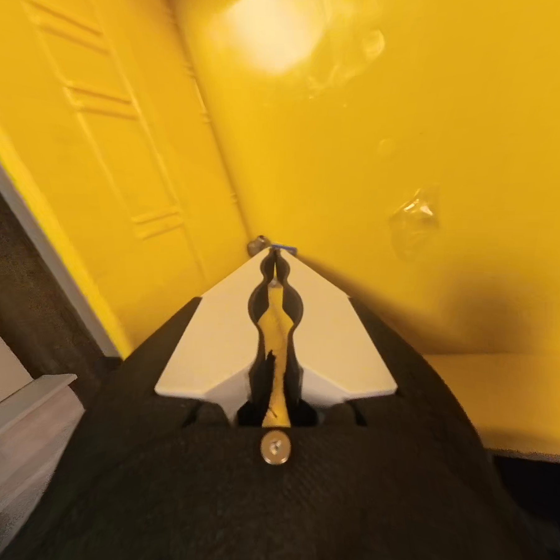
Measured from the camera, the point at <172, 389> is 6.5 cm away.
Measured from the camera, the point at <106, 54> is 9.7 cm away.
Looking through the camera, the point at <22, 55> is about 7.4 cm away.
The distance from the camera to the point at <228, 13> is 12.2 cm.
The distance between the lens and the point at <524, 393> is 13.4 cm.
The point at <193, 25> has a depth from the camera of 12.9 cm.
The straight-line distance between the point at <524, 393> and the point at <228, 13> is 24.7 cm.
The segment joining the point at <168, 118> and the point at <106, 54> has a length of 3.0 cm.
